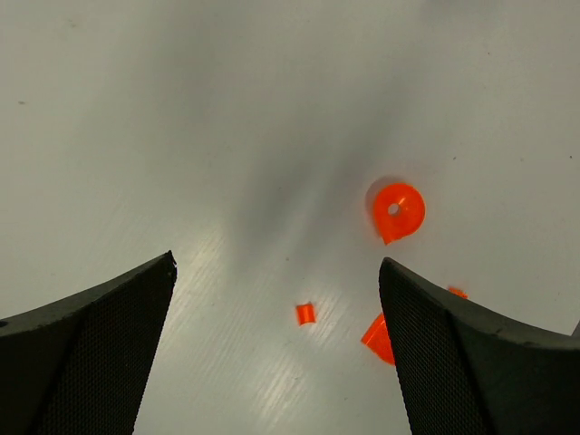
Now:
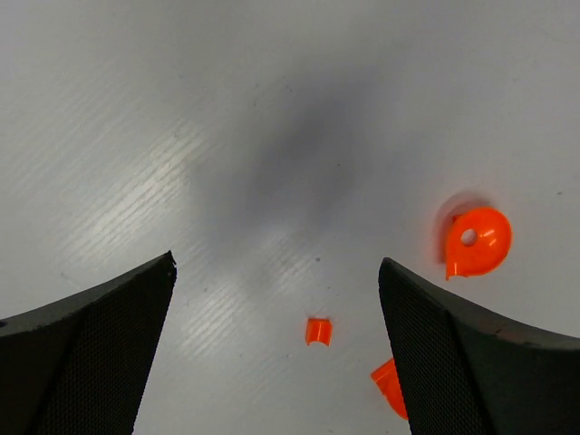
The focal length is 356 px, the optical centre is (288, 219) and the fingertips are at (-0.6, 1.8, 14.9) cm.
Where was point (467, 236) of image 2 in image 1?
[393, 210]
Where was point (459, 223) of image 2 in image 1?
[384, 198]
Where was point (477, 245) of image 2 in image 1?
[400, 215]
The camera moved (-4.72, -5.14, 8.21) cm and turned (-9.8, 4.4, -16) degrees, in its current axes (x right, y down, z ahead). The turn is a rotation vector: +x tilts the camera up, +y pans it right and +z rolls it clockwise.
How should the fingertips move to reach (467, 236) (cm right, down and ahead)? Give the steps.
Match in image 1: (393, 210)
Lens distortion: small
Corrected for the turn = (393, 210) rotated by (9.8, -4.4, 16) degrees = (372, 175)
Disparity in x = 372 - 467 = -95 px
Pixels from centre = 372 - 288 = 84 px
Depth = (focal length · move right - pixels from centre · move ahead) / disparity = (356 · (-4.72) - 84 · 8.21) / (-95) = (-1680.32 - 689.64) / (-95) = -2369.96 / (-95) = 24.9 cm
Right of the camera = (x - centre x) · depth / focal length = (467 - 288) · 24.9 / 356 = 12.5 cm
Down from the camera = (y - centre y) · depth / focal length = (236 - 219) · 24.9 / 356 = 1.2 cm
From the fingertips = (right, down, depth) - fingertips = (12.5, 1.2, 24.9) - (-0.6, 1.8, 14.9) = (13.1, -0.6, 10.0) cm
Is that point where the fingertips would close? no
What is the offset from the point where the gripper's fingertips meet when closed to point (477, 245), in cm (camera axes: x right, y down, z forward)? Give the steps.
Match in image 1: (400, 215)
Lens distortion: small
Corrected for the turn = (400, 215) rotated by (9.8, -4.4, 16) degrees = (377, 182)
Disparity in x = 377 - 477 = -100 px
Pixels from centre = 377 - 288 = 89 px
Depth = (focal length · move right - pixels from centre · move ahead) / disparity = (356 · (-4.72) - 89 · 8.21) / (-100) = (-1680.32 - 730.69) / (-100) = -2411.01 / (-100) = 24.1 cm
Right of the camera = (x - centre x) · depth / focal length = (477 - 288) · 24.1 / 356 = 12.8 cm
Down from the camera = (y - centre y) · depth / focal length = (245 - 219) · 24.1 / 356 = 1.8 cm
From the fingertips = (right, down, depth) - fingertips = (12.8, 1.8, 24.1) - (-0.6, 1.8, 14.9) = (13.4, 0.0, 9.2) cm
Is that point where the fingertips would close? no
